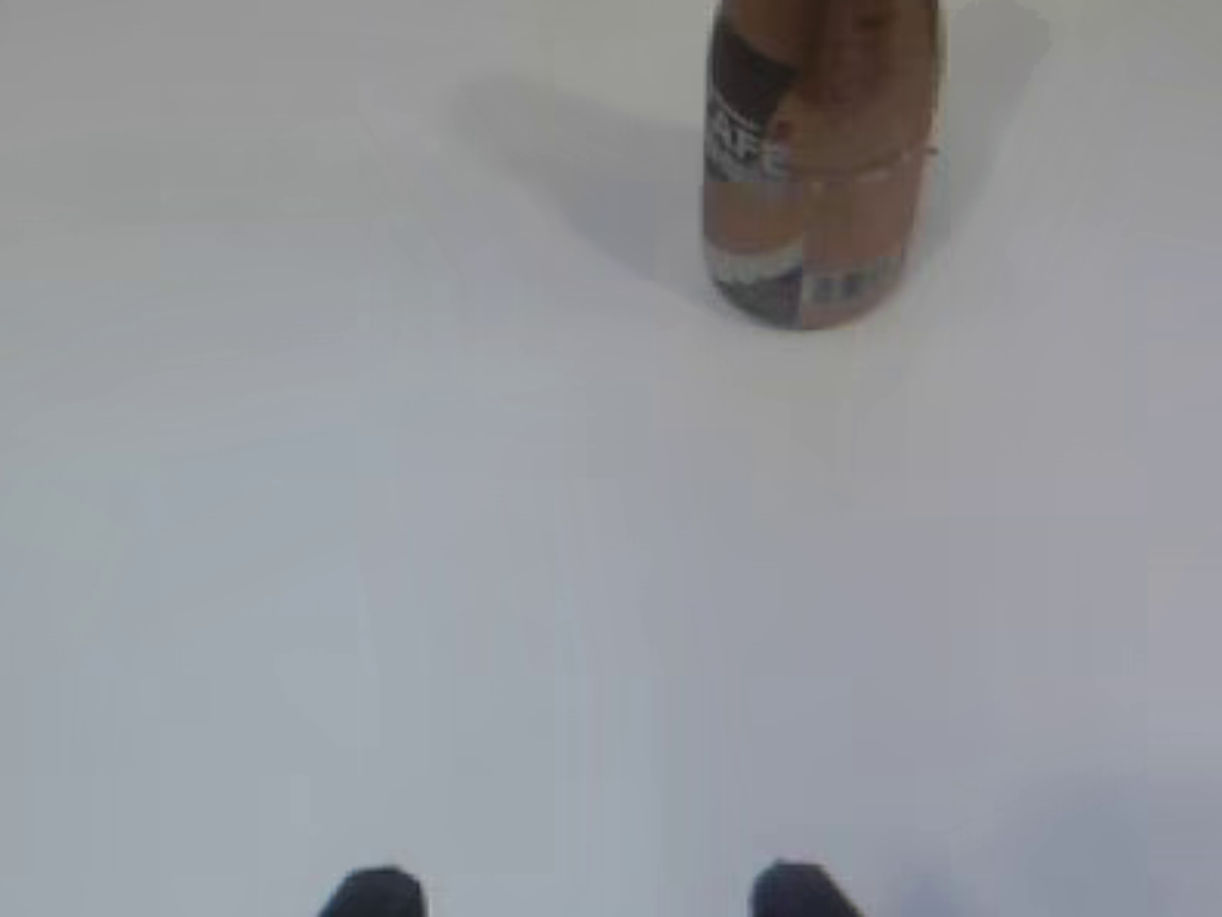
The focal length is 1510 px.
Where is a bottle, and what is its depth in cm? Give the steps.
Location: (825, 32)
Endpoints: (707, 102), (935, 108)
Size in pixels = √((935 − 707)² + (108 − 102)²) = 228 px
Real size ≈ 5.5 cm
Depth = focal length × real size / size in pixels = 1510 × 5.5 / 228 = 36.4 cm
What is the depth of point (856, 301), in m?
0.41
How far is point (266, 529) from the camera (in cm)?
39.8
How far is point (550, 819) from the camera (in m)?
0.35
